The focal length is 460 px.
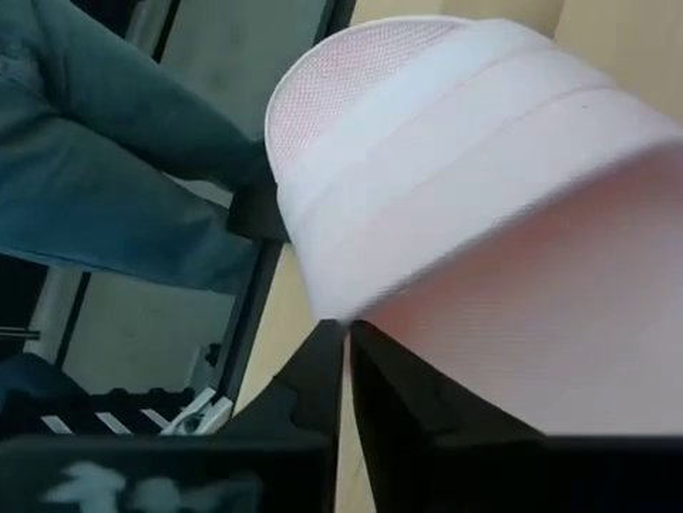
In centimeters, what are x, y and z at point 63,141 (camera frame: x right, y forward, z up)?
(-35.4, 55.2, 14.6)

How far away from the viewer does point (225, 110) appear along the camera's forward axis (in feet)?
4.83

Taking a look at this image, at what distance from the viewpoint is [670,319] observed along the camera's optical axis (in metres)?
0.13

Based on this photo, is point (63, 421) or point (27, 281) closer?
point (63, 421)

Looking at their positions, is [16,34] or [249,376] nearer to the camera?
[249,376]

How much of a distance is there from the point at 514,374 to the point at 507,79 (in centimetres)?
8.3

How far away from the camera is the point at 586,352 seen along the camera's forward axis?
135 mm

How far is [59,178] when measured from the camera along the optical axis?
553mm

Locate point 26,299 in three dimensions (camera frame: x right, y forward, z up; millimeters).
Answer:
(-1331, 1814, -183)

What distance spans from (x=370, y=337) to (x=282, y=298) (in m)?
0.12

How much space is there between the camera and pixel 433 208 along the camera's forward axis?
0.11m

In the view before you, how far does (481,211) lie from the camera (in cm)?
10.4

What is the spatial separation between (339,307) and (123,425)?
1.088 ft

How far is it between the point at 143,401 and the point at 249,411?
1.348 feet

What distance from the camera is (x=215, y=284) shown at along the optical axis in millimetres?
836

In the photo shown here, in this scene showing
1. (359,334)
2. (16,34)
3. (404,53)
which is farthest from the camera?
(16,34)

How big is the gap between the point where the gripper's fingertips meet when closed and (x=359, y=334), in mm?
13

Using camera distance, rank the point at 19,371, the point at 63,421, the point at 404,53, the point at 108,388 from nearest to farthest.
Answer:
the point at 404,53 → the point at 63,421 → the point at 19,371 → the point at 108,388

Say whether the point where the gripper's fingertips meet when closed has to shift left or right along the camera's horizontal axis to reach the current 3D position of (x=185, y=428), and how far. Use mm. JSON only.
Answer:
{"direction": "left", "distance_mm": 72}

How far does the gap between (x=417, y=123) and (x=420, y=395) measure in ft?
0.24

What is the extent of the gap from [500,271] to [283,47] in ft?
4.58

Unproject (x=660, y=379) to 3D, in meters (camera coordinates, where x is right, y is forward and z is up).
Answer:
(0.084, 0.128, -0.032)

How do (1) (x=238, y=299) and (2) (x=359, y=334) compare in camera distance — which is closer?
(2) (x=359, y=334)

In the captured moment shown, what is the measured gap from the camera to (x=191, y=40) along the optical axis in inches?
65.02

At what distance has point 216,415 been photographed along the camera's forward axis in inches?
8.18

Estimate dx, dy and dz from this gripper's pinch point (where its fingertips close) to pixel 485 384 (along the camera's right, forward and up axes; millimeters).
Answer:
(43, 35, -20)

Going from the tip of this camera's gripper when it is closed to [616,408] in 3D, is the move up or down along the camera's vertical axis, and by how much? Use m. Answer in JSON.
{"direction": "down", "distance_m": 0.022}
